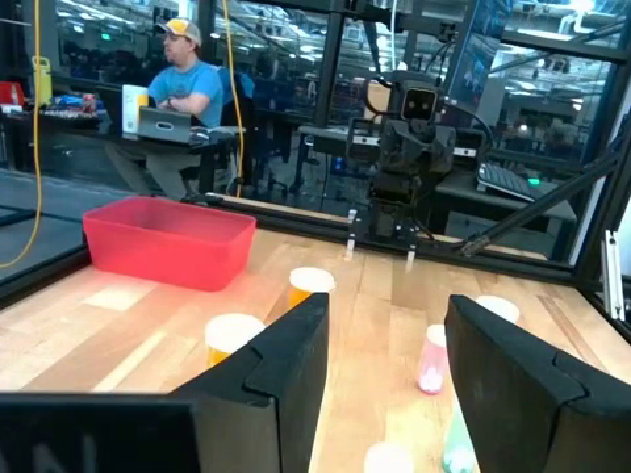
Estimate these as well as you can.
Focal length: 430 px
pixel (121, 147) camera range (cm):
225
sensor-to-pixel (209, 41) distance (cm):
308
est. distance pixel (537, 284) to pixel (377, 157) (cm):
39
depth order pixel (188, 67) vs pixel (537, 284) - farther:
pixel (188, 67)
